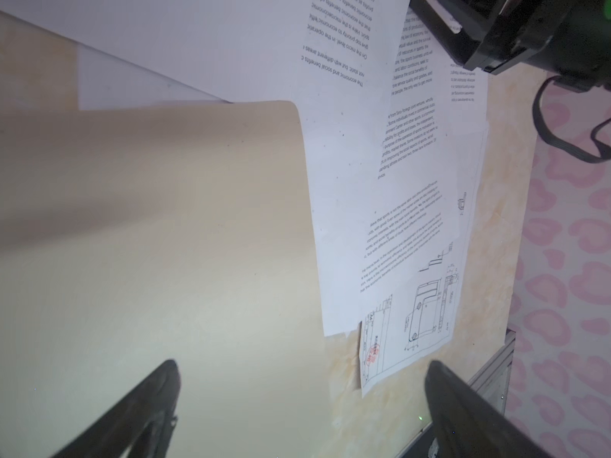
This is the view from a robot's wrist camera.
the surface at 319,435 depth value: 25.6 centimeters
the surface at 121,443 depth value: 6.5 centimeters
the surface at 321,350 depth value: 23.7 centimeters
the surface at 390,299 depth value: 28.3 centimeters
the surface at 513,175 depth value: 41.2 centimeters
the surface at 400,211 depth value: 26.6 centimeters
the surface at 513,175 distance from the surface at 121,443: 52.9 centimeters
